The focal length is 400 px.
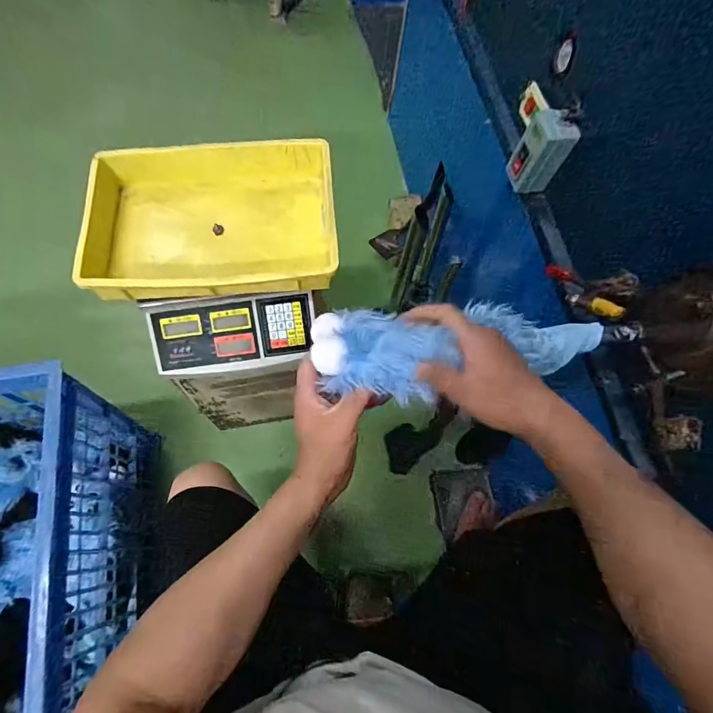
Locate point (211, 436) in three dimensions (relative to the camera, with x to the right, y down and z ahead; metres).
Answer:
(-0.429, 0.237, 1.125)

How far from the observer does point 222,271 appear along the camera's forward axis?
605 mm

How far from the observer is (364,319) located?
375 millimetres

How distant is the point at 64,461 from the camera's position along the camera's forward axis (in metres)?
0.568

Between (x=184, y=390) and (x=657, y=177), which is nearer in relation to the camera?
(x=657, y=177)

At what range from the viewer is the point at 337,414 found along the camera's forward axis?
1.238ft

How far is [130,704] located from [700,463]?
1.976 feet

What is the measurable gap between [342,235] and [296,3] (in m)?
1.106

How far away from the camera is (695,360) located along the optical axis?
476mm

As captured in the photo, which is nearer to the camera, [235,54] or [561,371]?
[561,371]

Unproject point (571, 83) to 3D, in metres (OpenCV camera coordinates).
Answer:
(0.301, -0.385, 0.651)

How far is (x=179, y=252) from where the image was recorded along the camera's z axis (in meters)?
0.633

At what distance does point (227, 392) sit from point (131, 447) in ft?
0.903

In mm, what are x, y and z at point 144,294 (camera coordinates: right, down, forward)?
(-318, -89, 581)

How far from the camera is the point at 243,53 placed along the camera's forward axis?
54.66 inches

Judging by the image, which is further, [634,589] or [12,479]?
[12,479]

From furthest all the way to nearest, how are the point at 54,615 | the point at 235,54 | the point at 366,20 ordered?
the point at 366,20 > the point at 235,54 > the point at 54,615

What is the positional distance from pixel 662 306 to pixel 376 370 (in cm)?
38.9

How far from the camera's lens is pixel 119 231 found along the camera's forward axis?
2.103 feet

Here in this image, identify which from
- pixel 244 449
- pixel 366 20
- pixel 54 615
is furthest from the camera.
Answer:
pixel 366 20

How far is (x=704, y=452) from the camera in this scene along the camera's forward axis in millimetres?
470

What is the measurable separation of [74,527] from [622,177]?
957 mm

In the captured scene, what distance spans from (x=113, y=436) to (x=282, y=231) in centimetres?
54.2
